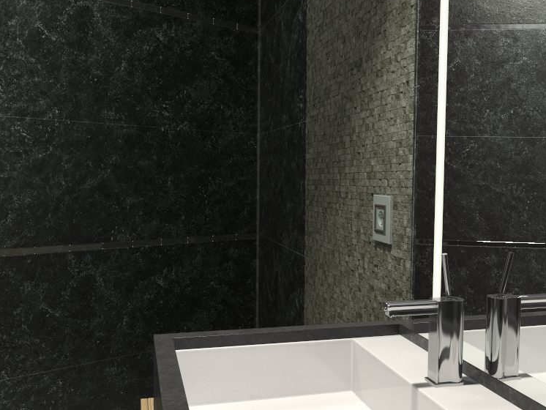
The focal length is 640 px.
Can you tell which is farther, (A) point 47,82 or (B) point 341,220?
(A) point 47,82

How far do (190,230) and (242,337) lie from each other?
1.95m

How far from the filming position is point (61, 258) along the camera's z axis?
2.96 m

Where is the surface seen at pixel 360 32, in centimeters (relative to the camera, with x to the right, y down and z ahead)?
(27, -53, 195)

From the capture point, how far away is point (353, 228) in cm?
200

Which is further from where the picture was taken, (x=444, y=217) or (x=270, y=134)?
(x=270, y=134)

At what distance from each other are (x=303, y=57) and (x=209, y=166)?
98 cm

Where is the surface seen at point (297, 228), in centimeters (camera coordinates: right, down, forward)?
(11, 10, 273)

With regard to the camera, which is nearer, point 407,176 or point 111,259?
point 407,176

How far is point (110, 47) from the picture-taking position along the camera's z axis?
3052mm

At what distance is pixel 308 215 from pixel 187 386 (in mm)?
1231

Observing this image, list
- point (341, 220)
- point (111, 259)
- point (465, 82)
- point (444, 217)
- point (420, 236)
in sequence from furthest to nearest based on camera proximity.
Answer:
point (111, 259) → point (341, 220) → point (420, 236) → point (444, 217) → point (465, 82)

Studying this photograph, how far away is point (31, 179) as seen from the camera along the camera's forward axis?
2865 millimetres

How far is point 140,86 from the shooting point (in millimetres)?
3149

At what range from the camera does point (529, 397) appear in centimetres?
100

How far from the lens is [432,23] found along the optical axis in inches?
53.5

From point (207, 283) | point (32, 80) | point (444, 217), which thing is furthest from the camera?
point (207, 283)

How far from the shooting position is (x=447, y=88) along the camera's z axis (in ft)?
4.22

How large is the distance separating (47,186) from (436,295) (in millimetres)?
2066

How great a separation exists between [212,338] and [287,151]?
159 centimetres

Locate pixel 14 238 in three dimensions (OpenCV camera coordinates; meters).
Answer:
(-1.07, 0.14, 2.83)

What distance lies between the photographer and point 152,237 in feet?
10.6

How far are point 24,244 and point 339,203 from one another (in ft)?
4.80
